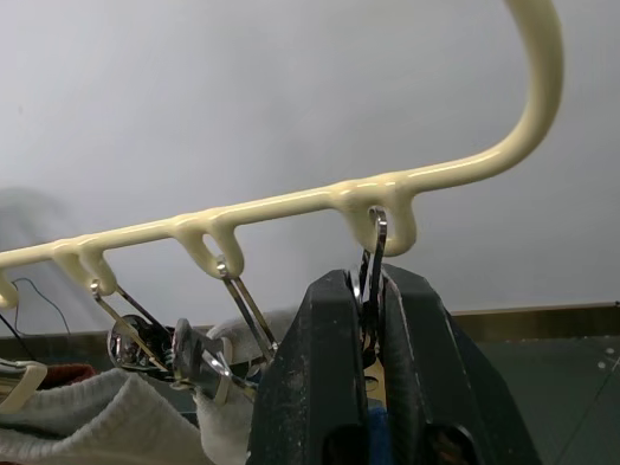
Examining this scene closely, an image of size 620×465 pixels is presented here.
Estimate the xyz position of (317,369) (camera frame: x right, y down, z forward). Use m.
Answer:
(0.001, 0.020, 0.067)

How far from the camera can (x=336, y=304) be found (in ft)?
0.265

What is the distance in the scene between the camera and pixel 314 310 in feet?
0.260

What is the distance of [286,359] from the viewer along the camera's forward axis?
0.072m

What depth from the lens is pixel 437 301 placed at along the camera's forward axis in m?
0.081

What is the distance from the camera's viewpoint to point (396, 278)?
0.089m

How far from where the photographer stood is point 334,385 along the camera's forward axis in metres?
0.065

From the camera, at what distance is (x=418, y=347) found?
0.070 m

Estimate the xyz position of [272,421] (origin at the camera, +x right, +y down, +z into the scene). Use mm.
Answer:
(-5, 26, 63)

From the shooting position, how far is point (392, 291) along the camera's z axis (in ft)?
0.287

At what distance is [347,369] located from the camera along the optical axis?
6.7 cm

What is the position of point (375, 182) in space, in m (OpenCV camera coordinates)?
(0.015, -0.011, 0.109)
